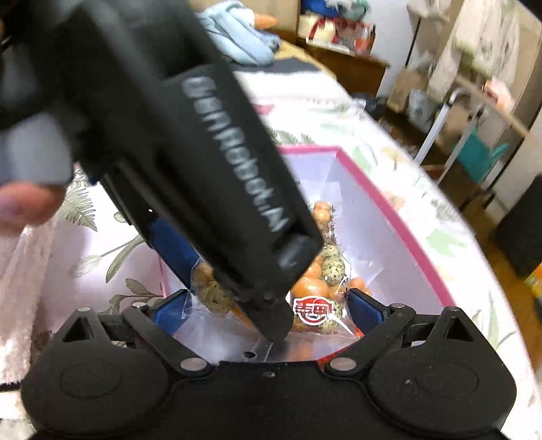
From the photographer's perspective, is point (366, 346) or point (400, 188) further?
point (400, 188)

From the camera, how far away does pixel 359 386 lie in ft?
0.16

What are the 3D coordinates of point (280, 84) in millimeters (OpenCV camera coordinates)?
(42, -483, 713)

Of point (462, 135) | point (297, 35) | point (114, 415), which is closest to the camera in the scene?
point (114, 415)

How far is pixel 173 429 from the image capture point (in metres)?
0.04

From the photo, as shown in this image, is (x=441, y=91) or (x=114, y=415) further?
(x=441, y=91)

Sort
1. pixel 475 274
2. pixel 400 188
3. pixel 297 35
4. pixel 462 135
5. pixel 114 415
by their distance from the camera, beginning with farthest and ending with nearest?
pixel 297 35 > pixel 462 135 > pixel 400 188 > pixel 475 274 > pixel 114 415

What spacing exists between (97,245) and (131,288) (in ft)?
0.33

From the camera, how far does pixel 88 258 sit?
29.5 centimetres

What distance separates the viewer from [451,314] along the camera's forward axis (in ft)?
0.23

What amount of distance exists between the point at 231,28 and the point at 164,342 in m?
0.98

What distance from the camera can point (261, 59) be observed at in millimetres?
759

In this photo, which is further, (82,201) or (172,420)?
(82,201)

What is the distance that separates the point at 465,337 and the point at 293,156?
0.900ft

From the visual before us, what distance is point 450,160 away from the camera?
98.2 cm

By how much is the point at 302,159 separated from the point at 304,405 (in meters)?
0.29

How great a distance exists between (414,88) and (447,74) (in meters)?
0.41

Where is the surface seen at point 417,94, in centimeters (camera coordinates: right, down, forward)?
(92.6, -86.8, 119.1)

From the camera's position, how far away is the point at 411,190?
45.6 cm

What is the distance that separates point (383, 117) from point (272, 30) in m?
0.98

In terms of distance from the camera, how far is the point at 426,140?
815 millimetres

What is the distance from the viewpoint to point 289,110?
0.60m

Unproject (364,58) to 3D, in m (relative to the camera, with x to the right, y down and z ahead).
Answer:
(0.468, -0.854, 0.940)
